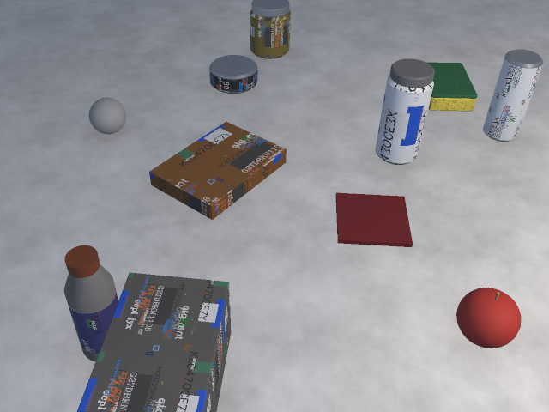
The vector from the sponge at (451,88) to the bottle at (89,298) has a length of 70.8 cm.
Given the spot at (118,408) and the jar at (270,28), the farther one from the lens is the jar at (270,28).
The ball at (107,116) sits 89.3 cm from the camera.
